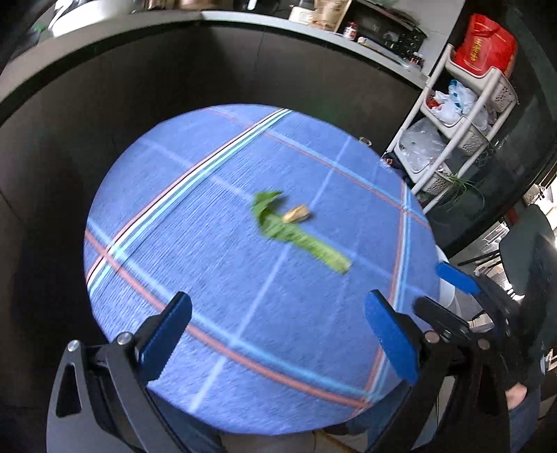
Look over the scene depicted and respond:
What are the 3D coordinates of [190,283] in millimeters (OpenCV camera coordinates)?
(-87, 51, 192)

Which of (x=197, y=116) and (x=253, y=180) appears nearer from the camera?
(x=253, y=180)

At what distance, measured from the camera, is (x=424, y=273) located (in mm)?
277

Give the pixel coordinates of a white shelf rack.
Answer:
(453,115)

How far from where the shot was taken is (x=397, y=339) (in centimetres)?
7.2

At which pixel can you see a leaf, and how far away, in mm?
(299,234), 254 mm

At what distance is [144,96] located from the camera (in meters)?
0.49

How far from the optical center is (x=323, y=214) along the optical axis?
0.29 meters

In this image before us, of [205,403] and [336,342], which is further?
[336,342]

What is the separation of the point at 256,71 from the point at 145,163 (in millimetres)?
904

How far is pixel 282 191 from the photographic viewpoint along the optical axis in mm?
293

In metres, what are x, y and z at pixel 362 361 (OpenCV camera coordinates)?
(0.090, 0.139, 0.185)

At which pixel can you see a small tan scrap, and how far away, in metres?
[296, 214], 0.261 metres

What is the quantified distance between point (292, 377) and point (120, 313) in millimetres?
175

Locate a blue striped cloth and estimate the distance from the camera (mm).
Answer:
[174, 244], 210 mm

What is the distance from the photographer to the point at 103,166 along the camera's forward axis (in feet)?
1.30

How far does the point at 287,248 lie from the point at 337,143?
28.9cm

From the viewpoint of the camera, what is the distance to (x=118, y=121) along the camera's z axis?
1.323 ft

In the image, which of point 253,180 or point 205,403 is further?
point 253,180

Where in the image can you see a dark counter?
(139, 70)

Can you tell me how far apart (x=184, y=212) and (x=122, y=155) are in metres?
0.17

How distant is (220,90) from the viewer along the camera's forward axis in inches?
35.76
